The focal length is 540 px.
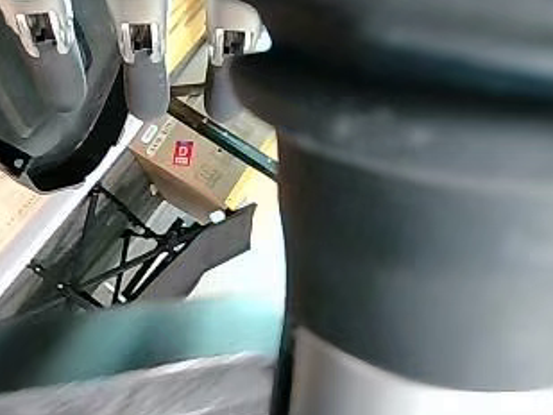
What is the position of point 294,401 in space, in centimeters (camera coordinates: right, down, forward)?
(0.2, 2.8, 7.9)

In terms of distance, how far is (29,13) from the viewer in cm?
12.6

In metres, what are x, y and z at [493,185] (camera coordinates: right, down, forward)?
(0.021, -0.002, 0.055)

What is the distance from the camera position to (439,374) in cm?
6.4

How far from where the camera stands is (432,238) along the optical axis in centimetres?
5.9

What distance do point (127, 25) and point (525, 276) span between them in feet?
0.426

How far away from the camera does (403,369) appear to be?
65 millimetres

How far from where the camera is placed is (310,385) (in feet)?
0.244

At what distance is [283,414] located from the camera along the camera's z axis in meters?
0.086

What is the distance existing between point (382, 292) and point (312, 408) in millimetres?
22

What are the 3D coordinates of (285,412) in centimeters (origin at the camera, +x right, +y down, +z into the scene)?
(0.1, 3.2, 8.5)

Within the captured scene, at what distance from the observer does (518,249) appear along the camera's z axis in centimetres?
5.7

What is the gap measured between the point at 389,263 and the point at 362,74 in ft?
0.068

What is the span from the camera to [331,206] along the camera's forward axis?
0.063 metres

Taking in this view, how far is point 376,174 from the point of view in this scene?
59 millimetres
